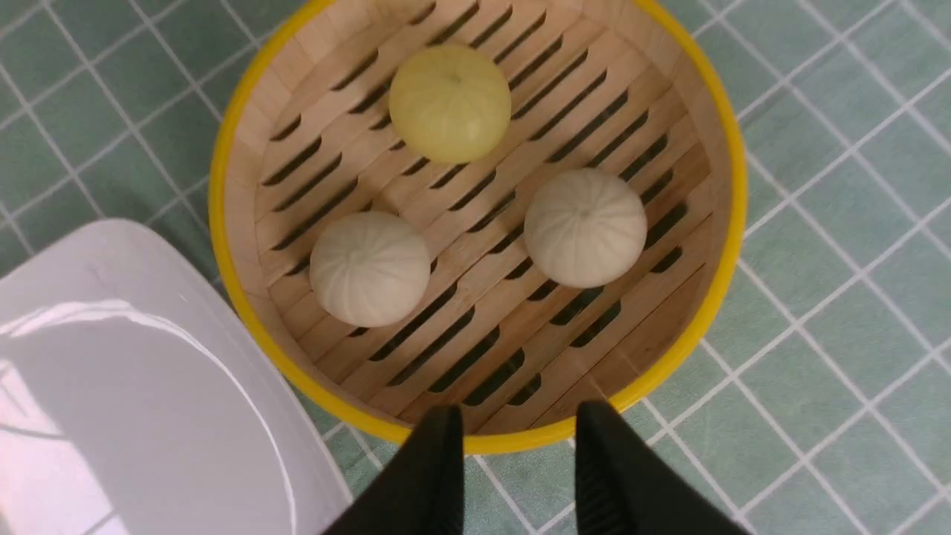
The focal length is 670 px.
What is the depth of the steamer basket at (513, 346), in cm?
27.9
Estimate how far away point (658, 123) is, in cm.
32.4
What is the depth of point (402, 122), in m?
0.303
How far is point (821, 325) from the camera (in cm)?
32.9
